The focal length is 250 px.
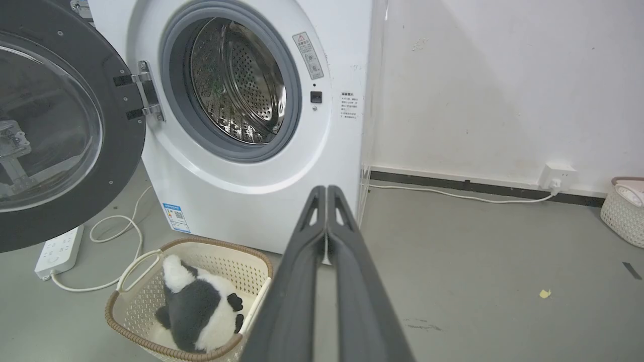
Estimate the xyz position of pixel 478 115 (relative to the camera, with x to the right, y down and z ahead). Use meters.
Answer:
(0.568, -0.227, 0.885)

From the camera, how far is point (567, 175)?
870mm

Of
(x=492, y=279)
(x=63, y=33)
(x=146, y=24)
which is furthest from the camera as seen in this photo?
(x=492, y=279)

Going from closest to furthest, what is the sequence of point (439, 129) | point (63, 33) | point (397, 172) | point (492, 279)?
point (63, 33), point (492, 279), point (439, 129), point (397, 172)

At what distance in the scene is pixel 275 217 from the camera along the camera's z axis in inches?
25.68

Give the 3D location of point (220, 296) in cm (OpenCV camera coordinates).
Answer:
(-20.9, 24.4, 50.9)

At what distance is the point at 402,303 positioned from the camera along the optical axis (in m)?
0.623

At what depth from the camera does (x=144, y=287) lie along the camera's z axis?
542mm

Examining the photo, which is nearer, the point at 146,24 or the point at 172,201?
the point at 146,24

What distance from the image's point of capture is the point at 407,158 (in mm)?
1037

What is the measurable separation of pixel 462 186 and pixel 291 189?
795 millimetres

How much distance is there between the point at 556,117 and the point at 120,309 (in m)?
1.342

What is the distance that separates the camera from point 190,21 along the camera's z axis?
0.477m

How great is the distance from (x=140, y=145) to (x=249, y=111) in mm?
393

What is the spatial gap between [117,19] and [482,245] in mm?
1124

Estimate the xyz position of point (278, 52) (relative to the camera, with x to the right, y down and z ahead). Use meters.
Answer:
(-0.078, -0.232, 0.452)

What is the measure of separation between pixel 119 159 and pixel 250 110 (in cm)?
45.5

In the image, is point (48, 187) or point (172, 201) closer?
point (48, 187)

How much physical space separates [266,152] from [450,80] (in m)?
0.695

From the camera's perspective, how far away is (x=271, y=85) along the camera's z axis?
2.817 feet

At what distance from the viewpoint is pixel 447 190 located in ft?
3.412

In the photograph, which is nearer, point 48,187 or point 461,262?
point 48,187

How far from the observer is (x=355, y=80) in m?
0.427
